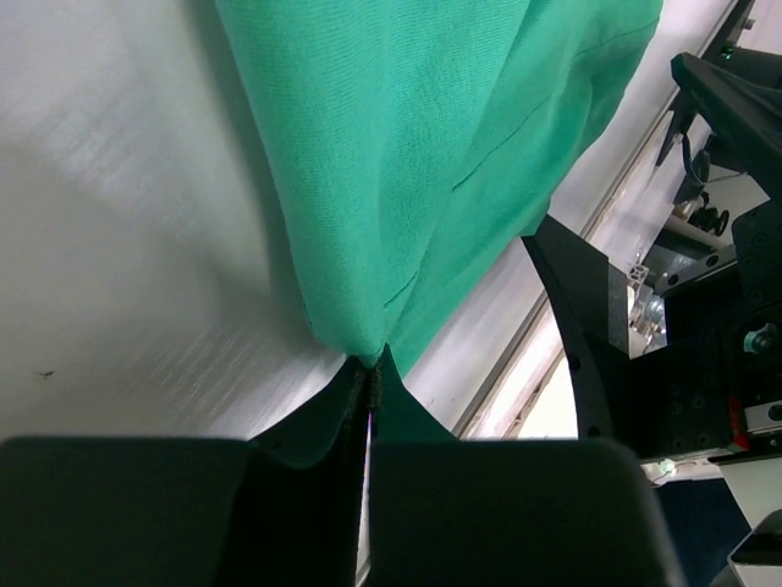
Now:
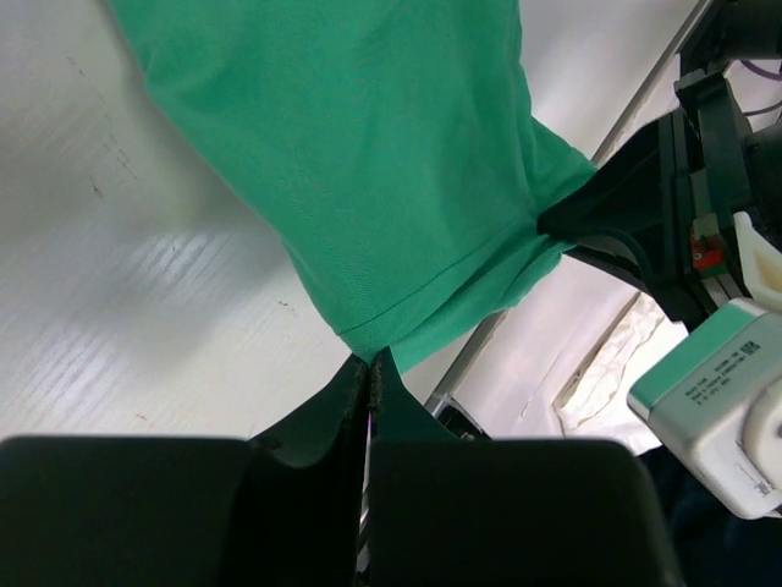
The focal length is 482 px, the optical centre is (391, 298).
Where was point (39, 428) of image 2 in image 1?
out of view
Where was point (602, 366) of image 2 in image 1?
[542, 407]
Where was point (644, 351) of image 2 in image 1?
hidden
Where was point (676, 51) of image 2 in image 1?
[668, 107]
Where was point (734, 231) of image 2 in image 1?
moved
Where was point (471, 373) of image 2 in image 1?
hidden
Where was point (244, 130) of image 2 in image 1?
hidden
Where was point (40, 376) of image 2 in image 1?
out of view
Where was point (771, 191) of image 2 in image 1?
moved
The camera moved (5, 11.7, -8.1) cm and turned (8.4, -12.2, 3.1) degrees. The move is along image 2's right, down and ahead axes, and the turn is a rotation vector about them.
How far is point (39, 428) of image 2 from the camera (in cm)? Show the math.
Same point in image 1: out of view, so can't triangulate
Depth by eye ≈ 19.0 cm
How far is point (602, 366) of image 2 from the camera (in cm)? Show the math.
Same point in image 1: (542, 407)
Lens distortion: small
Without the rotation = (542, 407) rotated by (-8.4, 12.2, -3.1) degrees = (685, 487)
Parallax in y = 487 − 366 = 121 px
Pixels from centre = 487 − 298 = 189 px
Depth = (focal length × move down − pixels from centre × move ahead) ÷ parallax = (482 × 11.7 − 189 × (-8.1)) ÷ 121 = (5639.4 − (-1530.9)) ÷ 121 = 7170.3 ÷ 121 = 59.3 cm
